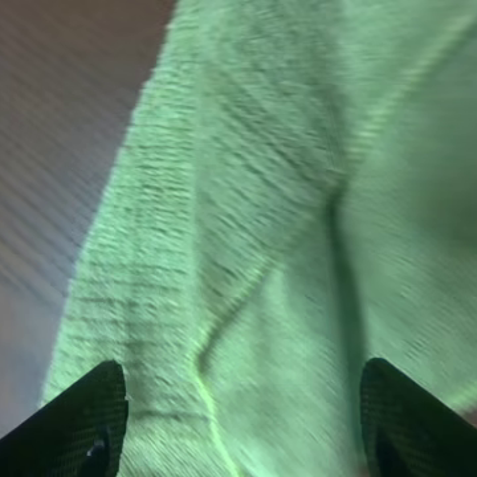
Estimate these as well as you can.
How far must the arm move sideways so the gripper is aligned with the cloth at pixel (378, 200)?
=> About 4.7 centimeters right, I think.
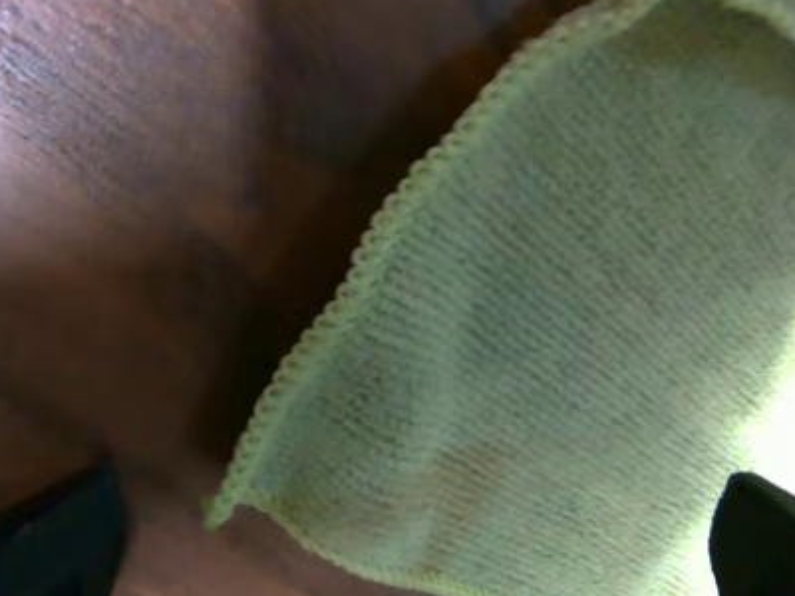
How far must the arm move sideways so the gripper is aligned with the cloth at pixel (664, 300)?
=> About 4.8 centimeters right, I think.
